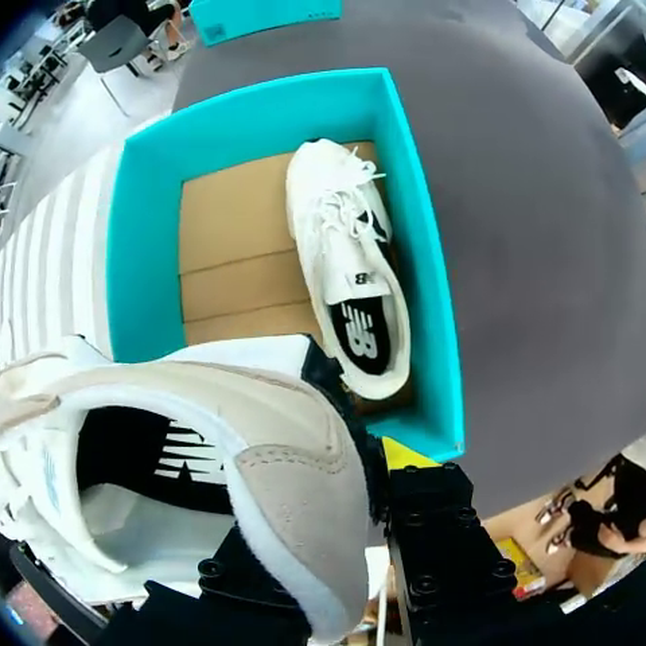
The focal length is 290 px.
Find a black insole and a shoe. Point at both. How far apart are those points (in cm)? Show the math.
Black insole: at (358, 319), depth ~ 28.9 cm
Shoe: at (338, 216), depth ~ 24.5 cm
Difference across the image ~ 9.5 cm
Depth difference = 28.9 - 24.5 = 4.4 cm
Distance = sqrt(difference across the image**2 + depth difference**2) = sqrt(9.5**2 + 4.4**2) = 10.5 cm
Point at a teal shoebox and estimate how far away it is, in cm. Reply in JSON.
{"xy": [263, 120], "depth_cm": 24.6}
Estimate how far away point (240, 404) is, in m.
0.071
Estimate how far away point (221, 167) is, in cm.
31.6
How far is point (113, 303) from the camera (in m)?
0.193
